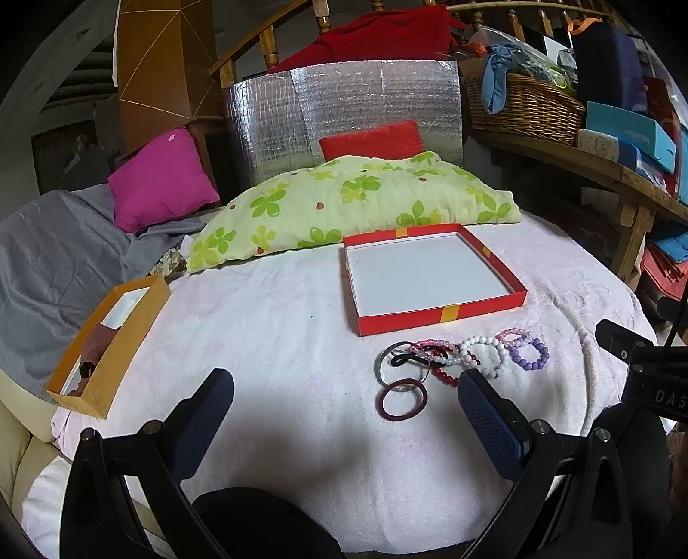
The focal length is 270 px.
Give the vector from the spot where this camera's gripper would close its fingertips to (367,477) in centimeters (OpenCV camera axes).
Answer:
(2.3, 14.0, 7.9)

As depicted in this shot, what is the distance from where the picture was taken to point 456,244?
0.51m

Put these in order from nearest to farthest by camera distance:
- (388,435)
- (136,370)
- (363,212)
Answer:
(388,435) → (136,370) → (363,212)

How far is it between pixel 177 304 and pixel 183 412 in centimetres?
52.8

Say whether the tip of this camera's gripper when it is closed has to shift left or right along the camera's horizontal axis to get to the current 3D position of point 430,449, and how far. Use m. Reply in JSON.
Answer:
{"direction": "right", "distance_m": 0.087}

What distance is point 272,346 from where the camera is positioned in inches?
14.26

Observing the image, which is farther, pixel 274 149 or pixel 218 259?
pixel 274 149

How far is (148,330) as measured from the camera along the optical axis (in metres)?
0.44

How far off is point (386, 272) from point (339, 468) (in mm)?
333

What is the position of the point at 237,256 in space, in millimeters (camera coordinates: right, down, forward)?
(-255, -93, 591)

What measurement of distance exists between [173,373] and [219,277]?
0.915ft

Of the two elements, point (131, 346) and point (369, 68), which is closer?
point (131, 346)

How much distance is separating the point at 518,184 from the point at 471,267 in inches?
39.53

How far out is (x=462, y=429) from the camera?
0.23 m

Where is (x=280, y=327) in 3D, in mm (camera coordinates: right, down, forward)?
(-96, 49, 393)

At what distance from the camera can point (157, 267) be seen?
582mm

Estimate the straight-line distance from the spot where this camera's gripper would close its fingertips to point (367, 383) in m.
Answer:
0.18

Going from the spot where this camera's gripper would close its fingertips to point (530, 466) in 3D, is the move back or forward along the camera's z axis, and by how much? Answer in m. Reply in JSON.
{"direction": "back", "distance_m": 0.085}

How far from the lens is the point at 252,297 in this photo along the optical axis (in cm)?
47.1

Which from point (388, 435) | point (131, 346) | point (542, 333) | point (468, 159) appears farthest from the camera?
point (468, 159)

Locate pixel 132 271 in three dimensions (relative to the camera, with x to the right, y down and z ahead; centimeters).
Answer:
(-58.9, -6.7, 56.1)

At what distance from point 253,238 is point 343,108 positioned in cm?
75.6

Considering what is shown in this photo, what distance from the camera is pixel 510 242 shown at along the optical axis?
519mm

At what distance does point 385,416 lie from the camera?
0.839 ft

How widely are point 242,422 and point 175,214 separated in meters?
0.76

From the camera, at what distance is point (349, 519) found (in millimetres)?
176

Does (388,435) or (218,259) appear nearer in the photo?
(388,435)
